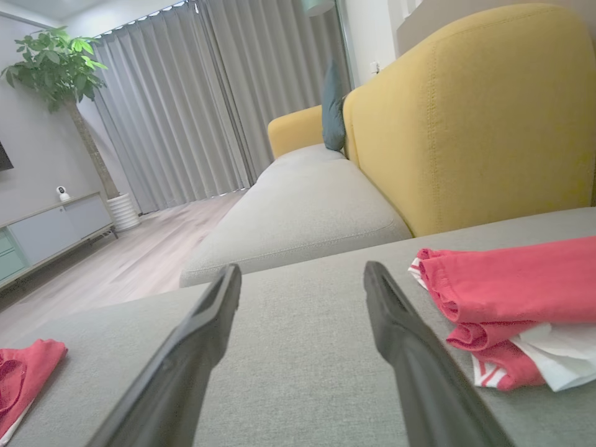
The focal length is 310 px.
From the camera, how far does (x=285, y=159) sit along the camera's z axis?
234.0 centimetres

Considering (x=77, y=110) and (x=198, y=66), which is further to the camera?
(x=198, y=66)

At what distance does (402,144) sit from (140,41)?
3986 mm

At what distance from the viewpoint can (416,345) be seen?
7.3cm

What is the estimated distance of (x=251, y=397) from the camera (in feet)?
0.795

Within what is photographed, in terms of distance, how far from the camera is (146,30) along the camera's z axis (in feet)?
11.510

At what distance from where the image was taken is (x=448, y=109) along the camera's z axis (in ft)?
1.706

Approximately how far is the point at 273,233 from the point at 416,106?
15.57 inches

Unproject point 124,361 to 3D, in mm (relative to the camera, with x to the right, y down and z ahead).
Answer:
(-202, 160, 341)

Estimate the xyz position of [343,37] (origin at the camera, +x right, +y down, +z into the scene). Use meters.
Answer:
(0.493, -2.002, 3.433)

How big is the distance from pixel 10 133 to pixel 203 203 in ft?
5.972

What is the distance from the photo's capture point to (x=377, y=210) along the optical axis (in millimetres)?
725

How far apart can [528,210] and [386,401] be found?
52.0cm

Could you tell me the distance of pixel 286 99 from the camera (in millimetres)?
3689

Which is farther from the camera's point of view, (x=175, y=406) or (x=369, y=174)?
(x=369, y=174)

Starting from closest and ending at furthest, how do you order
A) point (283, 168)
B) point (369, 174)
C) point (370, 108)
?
point (370, 108) → point (369, 174) → point (283, 168)

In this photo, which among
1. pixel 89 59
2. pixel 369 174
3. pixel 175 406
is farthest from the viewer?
pixel 89 59

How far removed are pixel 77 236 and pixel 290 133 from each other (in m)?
2.083

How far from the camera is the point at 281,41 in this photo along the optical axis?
3.518 m

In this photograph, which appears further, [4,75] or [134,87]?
[134,87]

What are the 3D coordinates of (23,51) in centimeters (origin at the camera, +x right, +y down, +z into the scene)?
(-251.7, -158.8, 280.9)

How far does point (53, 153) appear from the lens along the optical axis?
9.630 ft

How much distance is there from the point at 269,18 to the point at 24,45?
2.358 m
